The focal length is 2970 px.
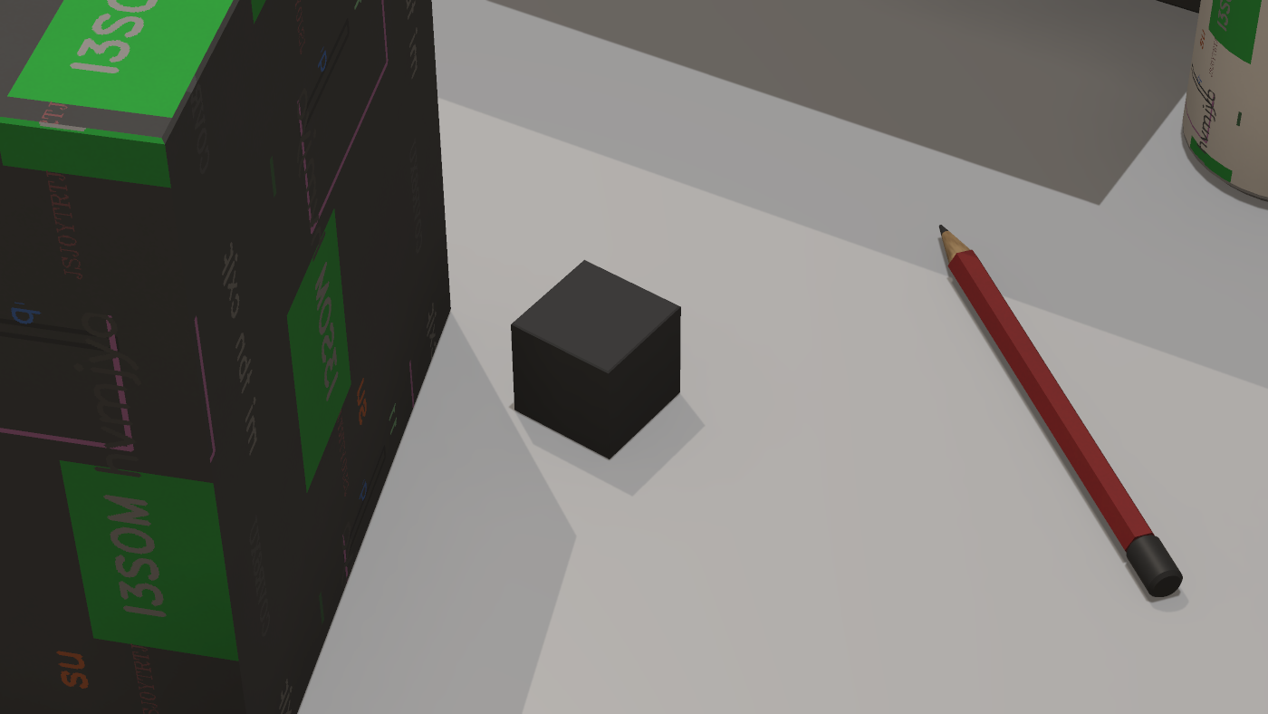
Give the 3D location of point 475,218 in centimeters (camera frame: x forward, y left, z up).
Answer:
(84.4, 4.5, 3.9)

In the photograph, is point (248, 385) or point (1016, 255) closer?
point (248, 385)

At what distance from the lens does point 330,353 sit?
693 mm

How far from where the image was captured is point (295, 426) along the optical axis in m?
0.67

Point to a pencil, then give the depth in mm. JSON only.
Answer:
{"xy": [1063, 422], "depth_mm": 770}

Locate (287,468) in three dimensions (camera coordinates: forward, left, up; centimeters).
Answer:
(67.0, 7.8, -2.5)

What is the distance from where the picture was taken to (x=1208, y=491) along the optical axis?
2.505ft

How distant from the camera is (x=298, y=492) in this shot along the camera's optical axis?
2.239ft

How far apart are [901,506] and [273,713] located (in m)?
0.17

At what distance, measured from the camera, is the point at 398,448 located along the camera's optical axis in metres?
0.78

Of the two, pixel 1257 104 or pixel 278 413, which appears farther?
pixel 1257 104

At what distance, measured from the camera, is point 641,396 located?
0.77 metres

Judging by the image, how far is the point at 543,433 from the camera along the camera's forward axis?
78.0cm

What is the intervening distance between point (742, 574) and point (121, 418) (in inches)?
7.63

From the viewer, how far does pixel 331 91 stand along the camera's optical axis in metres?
0.66

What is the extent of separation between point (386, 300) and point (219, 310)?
14.0 centimetres

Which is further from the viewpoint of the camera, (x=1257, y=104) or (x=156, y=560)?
(x=1257, y=104)

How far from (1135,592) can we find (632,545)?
0.413 feet
